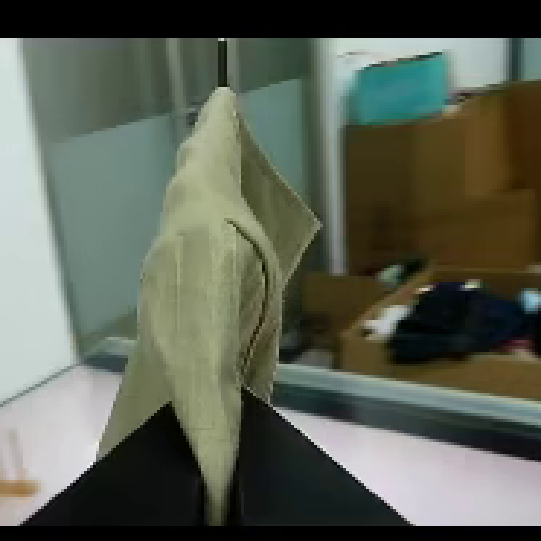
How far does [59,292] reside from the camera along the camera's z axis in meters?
1.436

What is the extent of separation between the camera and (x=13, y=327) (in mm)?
1347

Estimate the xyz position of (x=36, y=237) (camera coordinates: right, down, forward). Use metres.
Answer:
(-0.493, -0.072, 1.378)

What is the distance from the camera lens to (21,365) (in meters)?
1.367

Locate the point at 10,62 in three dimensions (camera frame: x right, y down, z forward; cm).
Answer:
(-51.1, -40.9, 130.3)

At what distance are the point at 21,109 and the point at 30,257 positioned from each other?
0.981 feet

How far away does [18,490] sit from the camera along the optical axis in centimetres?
98.8

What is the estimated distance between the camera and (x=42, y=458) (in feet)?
3.547

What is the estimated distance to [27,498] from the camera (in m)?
0.963

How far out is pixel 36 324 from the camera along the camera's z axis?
139.2 centimetres

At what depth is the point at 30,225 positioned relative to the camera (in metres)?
1.362

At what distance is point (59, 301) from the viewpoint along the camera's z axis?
1.437m

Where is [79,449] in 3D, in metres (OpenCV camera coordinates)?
(-0.324, 0.305, 1.097)
